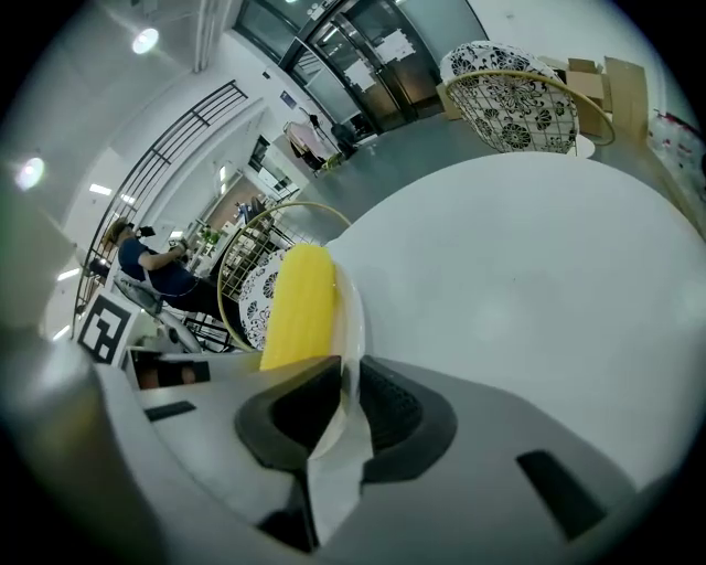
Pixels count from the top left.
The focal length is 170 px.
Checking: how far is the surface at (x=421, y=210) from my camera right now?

About 15.8 centimeters

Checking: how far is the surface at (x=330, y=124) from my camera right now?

About 290.0 centimeters

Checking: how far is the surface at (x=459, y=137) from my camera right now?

About 135.7 centimeters

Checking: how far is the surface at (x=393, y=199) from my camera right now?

About 19.3 centimeters

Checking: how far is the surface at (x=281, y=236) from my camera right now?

About 209.4 centimeters

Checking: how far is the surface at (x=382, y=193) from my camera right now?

About 172.5 centimeters

